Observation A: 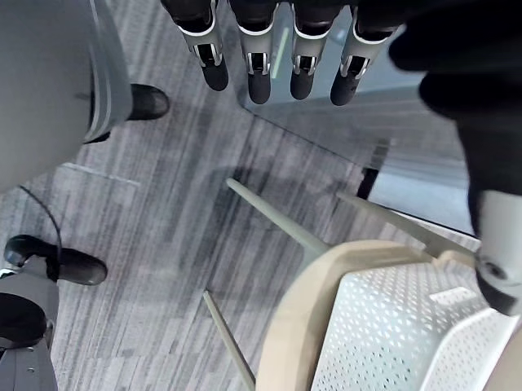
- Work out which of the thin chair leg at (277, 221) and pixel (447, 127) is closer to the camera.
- pixel (447, 127)
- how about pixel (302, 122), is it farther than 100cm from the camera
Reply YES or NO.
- NO
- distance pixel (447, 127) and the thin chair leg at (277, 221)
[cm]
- about 30.0cm
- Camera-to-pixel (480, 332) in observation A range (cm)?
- about 37.3cm
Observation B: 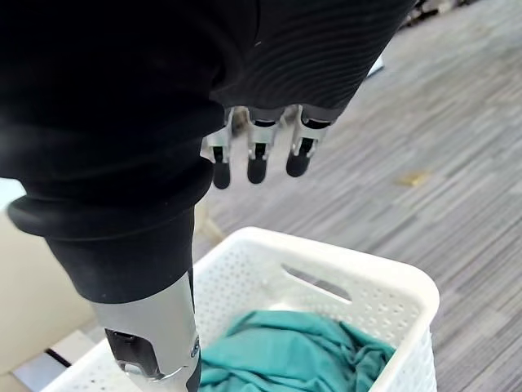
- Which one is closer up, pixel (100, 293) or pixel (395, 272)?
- pixel (100, 293)
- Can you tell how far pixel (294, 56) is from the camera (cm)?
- about 7.2cm
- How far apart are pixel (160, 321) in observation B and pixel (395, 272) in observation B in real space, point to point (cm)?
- about 23.4cm
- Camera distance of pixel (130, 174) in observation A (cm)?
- about 61.9cm
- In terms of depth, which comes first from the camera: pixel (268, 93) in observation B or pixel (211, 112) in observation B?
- pixel (211, 112) in observation B
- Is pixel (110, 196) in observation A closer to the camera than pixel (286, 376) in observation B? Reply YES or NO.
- NO
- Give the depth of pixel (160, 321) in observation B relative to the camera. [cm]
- about 8.9cm
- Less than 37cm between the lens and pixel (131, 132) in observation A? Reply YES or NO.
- NO
